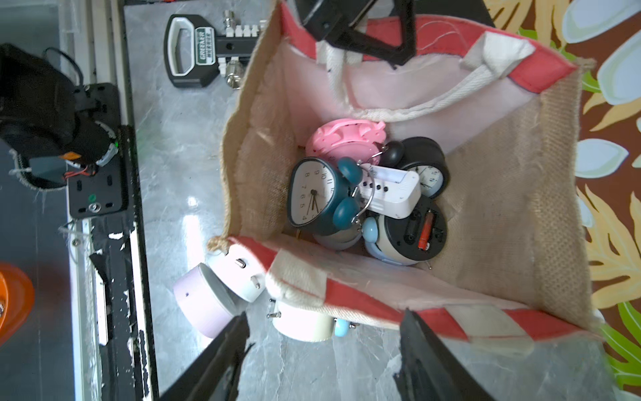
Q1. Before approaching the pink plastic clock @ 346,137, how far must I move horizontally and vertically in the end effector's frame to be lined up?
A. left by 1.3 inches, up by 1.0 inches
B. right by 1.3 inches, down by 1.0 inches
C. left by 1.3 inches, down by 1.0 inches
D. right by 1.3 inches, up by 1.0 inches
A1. D.

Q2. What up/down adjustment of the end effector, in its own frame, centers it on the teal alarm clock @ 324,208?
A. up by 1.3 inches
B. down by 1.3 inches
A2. B.

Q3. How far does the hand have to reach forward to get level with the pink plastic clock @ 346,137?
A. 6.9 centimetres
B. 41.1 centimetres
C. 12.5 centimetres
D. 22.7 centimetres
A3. D.

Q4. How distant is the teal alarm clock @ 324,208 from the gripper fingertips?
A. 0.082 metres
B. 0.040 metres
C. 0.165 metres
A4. C.

